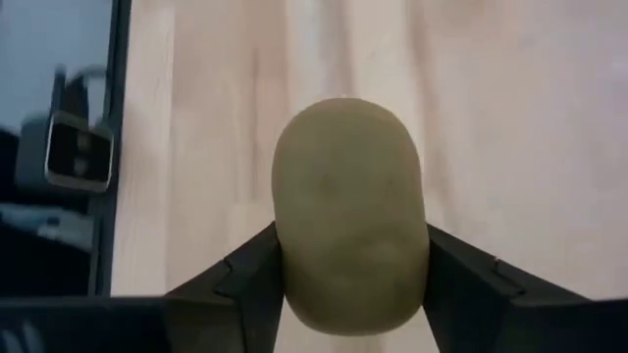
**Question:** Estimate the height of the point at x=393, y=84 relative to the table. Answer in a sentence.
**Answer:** The point at x=393, y=84 is 0.0 cm above the table.

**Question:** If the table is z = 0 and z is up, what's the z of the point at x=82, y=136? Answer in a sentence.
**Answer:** Measured up from the table, the point at x=82, y=136 is at 3.2 cm.

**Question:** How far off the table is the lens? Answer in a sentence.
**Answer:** The lens's height over the table is 19.4 cm.

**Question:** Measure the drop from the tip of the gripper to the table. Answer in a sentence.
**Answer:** To bring its tips level with the table, the hand must descend 8.3 cm.

